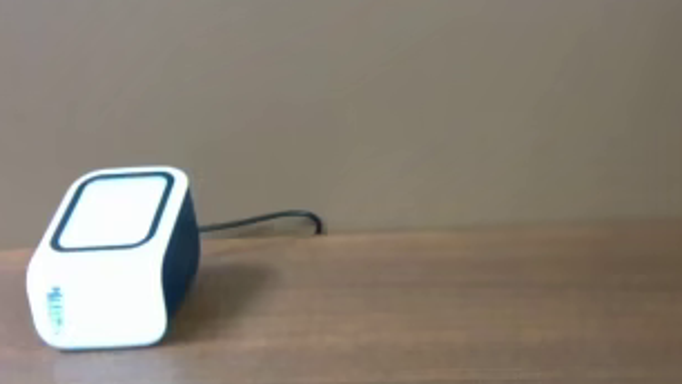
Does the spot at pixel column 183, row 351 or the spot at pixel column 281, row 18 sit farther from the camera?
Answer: The spot at pixel column 281, row 18.
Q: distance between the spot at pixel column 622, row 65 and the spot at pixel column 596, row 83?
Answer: 2.5 centimetres.
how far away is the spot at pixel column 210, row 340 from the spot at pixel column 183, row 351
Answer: 1.9 centimetres.
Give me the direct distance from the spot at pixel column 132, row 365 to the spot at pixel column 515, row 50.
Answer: 36.0 centimetres.
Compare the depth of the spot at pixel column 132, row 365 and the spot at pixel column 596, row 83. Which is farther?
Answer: The spot at pixel column 596, row 83.
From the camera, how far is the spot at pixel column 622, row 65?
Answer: 55.5 centimetres.
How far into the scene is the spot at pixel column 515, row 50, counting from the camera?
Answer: 56.5 centimetres.
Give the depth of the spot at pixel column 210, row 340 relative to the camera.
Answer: 50.4 centimetres.
